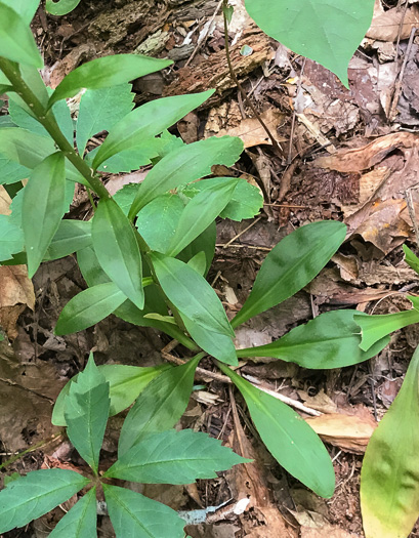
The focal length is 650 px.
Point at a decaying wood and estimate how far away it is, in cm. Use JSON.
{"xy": [220, 67], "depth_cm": 45.6}
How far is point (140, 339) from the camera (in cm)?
42.9
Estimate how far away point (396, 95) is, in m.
0.44
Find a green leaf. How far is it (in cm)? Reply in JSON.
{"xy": [320, 343], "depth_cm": 38.4}
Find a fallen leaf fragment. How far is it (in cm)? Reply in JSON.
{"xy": [344, 430], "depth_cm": 38.7}
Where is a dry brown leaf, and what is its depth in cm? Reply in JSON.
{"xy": [367, 153], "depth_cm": 43.2}
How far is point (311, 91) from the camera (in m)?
0.45
